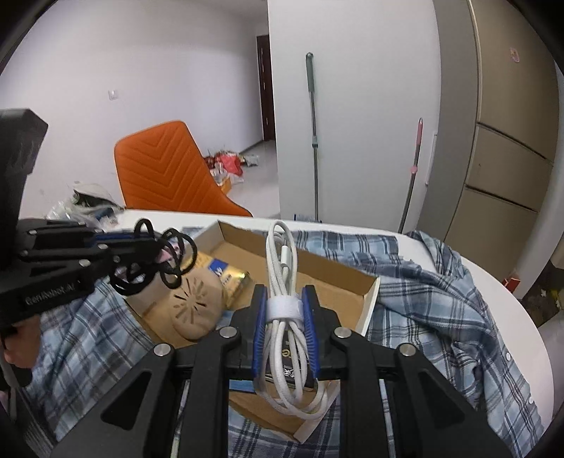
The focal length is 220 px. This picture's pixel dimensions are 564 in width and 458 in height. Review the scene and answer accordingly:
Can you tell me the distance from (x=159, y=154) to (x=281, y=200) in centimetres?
90.9

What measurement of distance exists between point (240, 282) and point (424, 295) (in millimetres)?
216

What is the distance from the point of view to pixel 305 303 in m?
0.110

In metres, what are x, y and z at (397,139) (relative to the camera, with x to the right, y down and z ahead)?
(0.648, -0.533, 0.996)

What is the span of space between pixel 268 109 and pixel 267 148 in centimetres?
84.4

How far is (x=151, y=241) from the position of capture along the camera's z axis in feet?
0.468

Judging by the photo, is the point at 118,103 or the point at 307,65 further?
the point at 118,103

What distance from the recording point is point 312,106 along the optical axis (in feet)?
3.439

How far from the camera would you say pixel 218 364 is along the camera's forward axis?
6.1 centimetres

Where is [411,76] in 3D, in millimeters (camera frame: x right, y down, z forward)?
(683, -833, 748)

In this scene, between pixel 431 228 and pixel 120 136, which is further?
pixel 120 136

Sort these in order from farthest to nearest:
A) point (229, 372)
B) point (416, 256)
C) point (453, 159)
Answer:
point (453, 159)
point (416, 256)
point (229, 372)

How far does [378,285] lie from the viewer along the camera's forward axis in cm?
20.7

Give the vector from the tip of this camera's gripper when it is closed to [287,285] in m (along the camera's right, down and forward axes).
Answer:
(0.003, -0.006, -0.001)

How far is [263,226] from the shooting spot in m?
0.384

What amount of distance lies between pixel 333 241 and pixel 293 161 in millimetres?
1066

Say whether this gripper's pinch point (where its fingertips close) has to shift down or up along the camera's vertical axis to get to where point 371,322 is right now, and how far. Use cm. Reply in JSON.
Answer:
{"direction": "down", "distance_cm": 6.3}

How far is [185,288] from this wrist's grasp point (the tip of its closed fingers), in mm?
149

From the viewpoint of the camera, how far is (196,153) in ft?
2.782

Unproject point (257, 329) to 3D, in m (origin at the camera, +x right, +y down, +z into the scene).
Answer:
(-0.010, 0.040, 0.085)

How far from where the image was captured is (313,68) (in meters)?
0.915

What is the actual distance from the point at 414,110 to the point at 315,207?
895 millimetres

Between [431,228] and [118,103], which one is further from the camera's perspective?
[118,103]

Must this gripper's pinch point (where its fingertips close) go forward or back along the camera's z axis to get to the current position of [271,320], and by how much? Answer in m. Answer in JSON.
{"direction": "back", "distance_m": 0.024}

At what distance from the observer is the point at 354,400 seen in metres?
0.046

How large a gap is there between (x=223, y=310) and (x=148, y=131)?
2.779 feet

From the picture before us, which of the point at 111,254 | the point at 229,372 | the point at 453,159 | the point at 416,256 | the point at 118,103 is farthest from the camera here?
the point at 118,103
